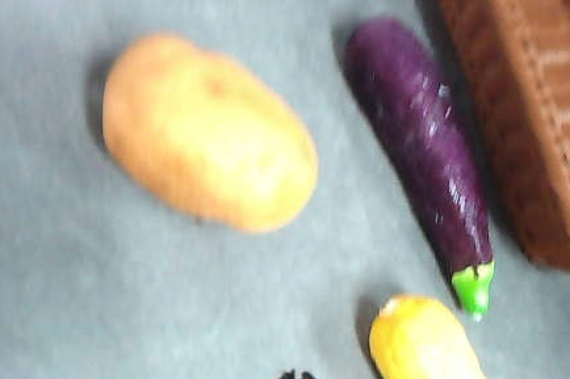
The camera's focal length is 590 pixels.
Q1. After a pan to centre the purple eggplant that goes twice as far as needed, on which side of centre does the purple eggplant end up, left or right?
A1. left

Q2. Assuming x increases rightward, does the purple eggplant have a larger x-coordinate than the image's centre pixel?
A2. yes

